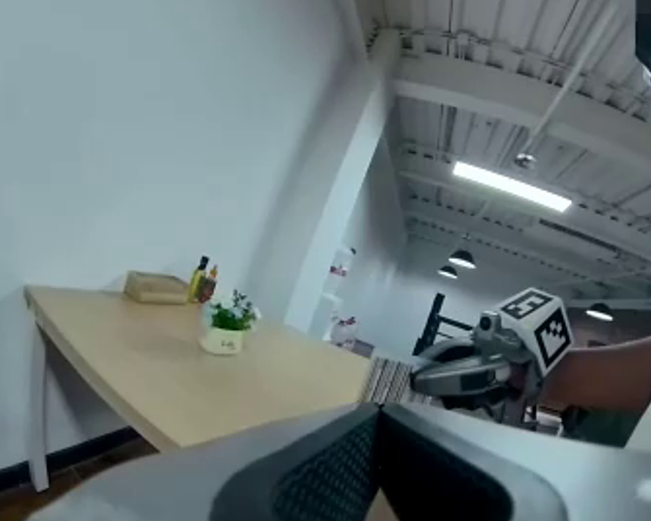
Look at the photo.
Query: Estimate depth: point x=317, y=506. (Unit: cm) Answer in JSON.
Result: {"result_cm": 6.6}
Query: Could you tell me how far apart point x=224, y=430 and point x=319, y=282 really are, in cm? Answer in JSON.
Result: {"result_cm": 162.5}
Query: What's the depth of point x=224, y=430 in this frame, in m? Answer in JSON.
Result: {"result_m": 0.503}
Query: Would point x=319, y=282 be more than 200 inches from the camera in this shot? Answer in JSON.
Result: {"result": false}
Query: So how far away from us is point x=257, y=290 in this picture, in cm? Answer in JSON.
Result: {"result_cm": 186.6}
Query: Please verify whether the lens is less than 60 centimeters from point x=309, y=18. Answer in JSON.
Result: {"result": false}
